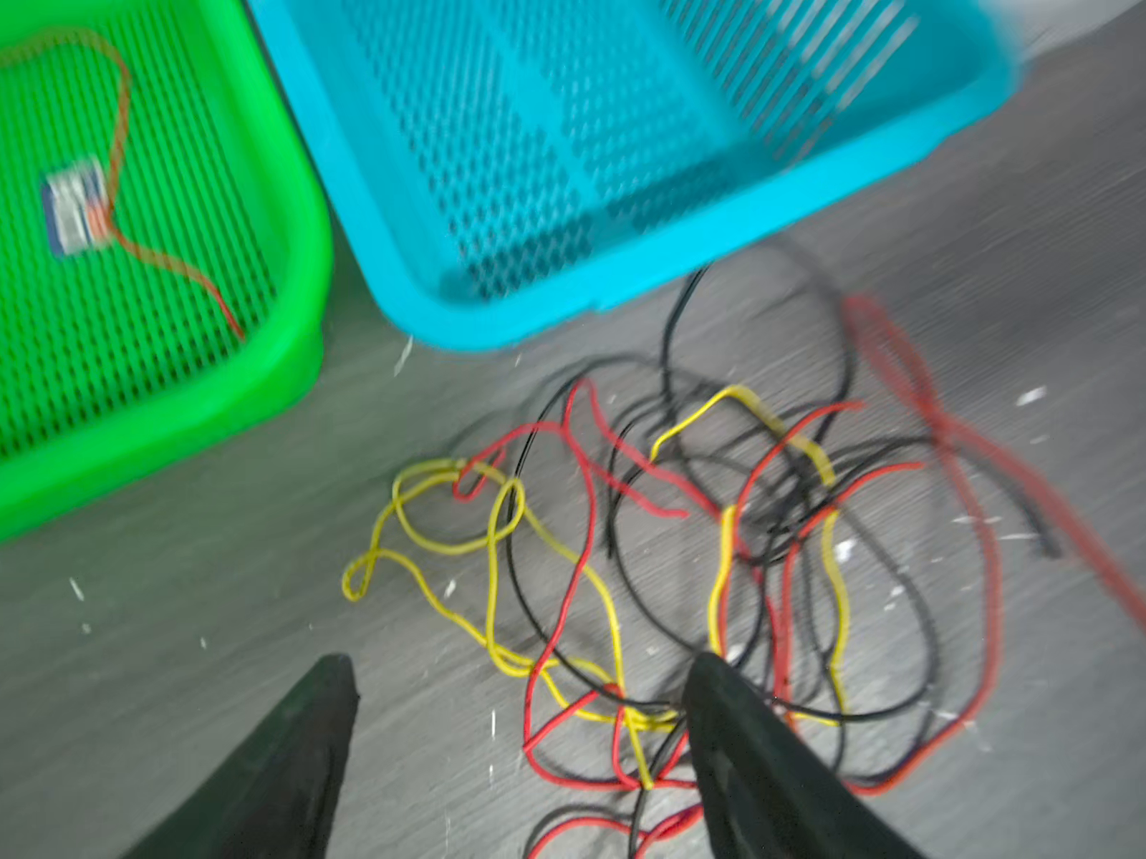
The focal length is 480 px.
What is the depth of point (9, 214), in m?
0.27
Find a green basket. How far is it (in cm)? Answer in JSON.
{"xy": [17, 374], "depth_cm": 24.3}
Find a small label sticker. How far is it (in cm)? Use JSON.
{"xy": [74, 189], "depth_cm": 27.0}
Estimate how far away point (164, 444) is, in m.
0.15
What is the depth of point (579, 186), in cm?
27.9
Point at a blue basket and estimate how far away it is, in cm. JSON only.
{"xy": [551, 150], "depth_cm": 28.6}
